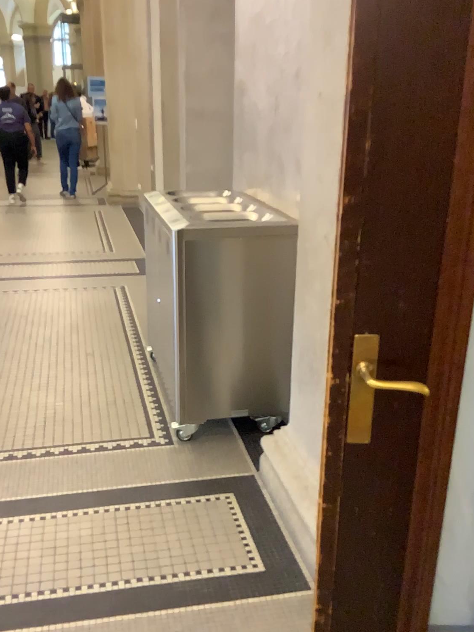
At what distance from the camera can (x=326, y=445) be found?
1.39m

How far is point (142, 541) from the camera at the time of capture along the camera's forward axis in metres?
2.41

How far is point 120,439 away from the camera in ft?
10.2

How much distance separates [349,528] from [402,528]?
0.12 m

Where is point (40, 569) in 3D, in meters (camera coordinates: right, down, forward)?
(-0.67, 0.86, 2.23)

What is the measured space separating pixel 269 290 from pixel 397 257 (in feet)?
5.43

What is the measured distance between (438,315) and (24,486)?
2015 mm

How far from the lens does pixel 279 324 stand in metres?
2.96

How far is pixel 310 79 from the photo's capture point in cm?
227

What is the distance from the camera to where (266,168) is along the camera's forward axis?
11.0ft

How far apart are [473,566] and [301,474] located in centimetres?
70

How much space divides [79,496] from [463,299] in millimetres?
1896

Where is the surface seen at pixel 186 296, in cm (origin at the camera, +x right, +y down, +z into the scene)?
(-21, -8, 285)

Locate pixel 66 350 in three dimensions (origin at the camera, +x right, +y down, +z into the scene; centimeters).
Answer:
(-108, 22, 422)

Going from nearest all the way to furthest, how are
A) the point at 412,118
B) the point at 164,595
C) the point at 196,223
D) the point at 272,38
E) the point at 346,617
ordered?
the point at 412,118 < the point at 346,617 < the point at 164,595 < the point at 196,223 < the point at 272,38

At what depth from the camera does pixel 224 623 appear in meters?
2.02

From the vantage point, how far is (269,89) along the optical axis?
328 cm

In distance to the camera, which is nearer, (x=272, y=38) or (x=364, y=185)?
(x=364, y=185)

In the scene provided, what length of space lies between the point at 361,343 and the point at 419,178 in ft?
1.04

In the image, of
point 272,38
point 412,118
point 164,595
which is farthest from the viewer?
point 272,38

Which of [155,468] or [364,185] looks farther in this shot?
[155,468]

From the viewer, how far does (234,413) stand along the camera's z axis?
10.2ft

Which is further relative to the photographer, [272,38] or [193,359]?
[272,38]
